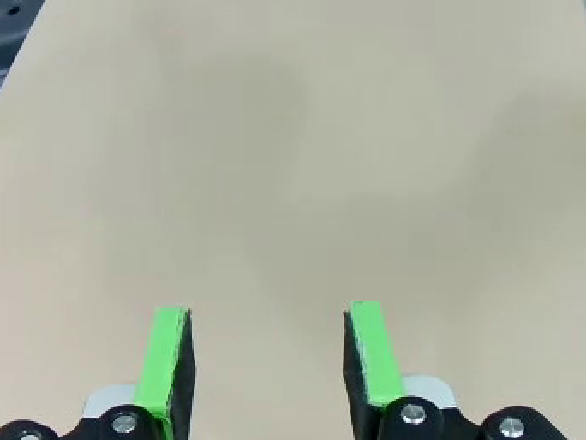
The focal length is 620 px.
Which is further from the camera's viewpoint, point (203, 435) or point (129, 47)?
point (129, 47)

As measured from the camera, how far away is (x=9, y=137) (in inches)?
21.74

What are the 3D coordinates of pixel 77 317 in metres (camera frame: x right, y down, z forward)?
(-0.161, 0.075, 0.446)

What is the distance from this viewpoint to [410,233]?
0.45 metres

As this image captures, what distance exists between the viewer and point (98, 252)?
47.5cm

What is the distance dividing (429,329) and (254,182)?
180 millimetres

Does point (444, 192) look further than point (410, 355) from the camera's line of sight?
Yes

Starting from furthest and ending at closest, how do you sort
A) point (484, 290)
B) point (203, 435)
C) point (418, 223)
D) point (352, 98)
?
point (352, 98) > point (418, 223) > point (484, 290) > point (203, 435)

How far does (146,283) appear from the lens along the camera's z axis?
1.496ft

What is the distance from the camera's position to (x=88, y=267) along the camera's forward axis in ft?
1.53

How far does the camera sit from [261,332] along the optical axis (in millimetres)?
427

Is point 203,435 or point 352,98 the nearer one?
point 203,435

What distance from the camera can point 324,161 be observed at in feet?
1.62

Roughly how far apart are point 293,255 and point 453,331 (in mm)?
127

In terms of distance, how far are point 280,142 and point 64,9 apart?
0.33 metres

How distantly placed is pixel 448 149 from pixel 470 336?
6.20 inches

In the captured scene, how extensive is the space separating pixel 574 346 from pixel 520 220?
0.347 ft

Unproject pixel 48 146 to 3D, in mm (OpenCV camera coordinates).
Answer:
(-224, -66, 538)

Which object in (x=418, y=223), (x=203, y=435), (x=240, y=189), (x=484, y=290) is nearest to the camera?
(x=203, y=435)

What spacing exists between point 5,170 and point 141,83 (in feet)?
0.50

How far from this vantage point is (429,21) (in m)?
0.56

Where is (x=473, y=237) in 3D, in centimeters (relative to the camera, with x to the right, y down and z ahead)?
(13.3, 1.4, 44.5)

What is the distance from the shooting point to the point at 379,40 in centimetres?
55.8
